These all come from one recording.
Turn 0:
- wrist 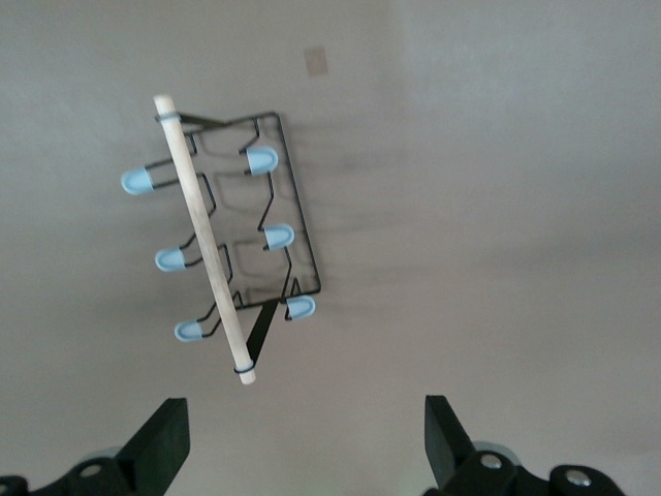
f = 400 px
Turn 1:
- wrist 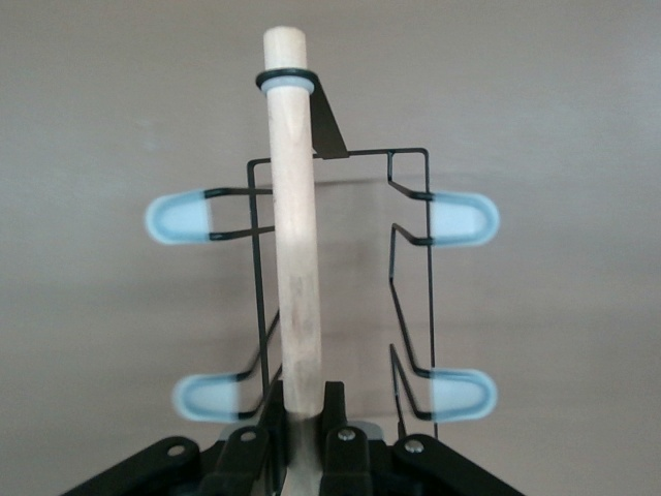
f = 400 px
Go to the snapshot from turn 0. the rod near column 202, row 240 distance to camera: 12.3 inches
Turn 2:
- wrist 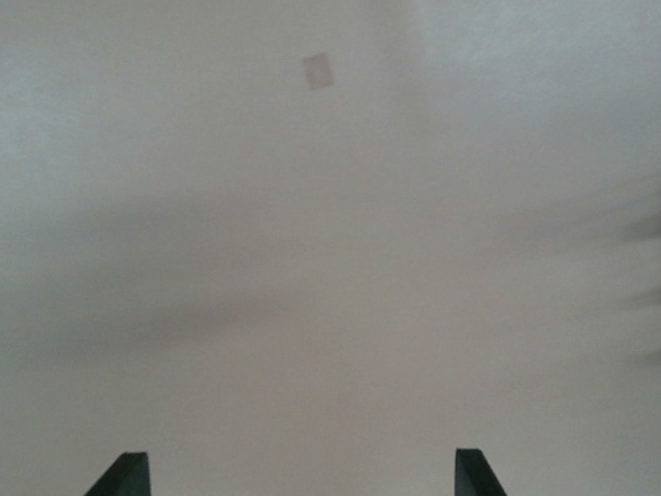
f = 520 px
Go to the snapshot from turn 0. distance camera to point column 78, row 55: 17.5 inches
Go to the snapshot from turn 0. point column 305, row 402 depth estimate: 22.4 inches
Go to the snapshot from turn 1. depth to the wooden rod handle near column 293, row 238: 4.8 inches
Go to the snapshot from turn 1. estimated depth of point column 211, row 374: 15.9 inches
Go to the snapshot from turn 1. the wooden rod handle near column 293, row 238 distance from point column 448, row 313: 12.1 inches
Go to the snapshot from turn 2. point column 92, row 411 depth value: 22.0 inches
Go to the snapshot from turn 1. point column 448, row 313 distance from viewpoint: 15.5 inches
